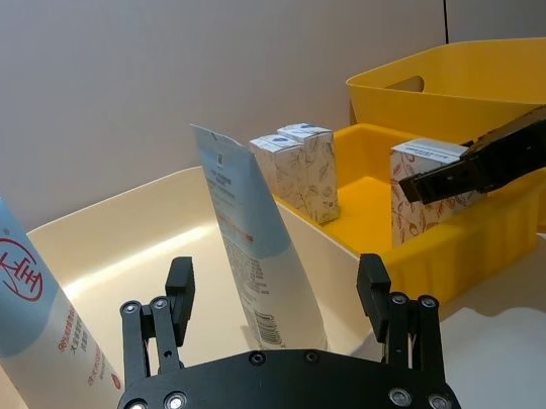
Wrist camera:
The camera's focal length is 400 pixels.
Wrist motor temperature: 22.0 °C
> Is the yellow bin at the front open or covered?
It is open at the top.
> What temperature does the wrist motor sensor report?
The wrist motor temperature is 22.0 °C.
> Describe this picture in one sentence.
A black robot gripper is in front of a cream bin with blue and white tubes, while another black gripper reaches toward a small patterned box by the yellow bins behind it.
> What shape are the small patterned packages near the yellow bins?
They are rectangular boxes.
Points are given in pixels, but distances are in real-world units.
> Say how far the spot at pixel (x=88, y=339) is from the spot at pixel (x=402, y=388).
190 millimeters
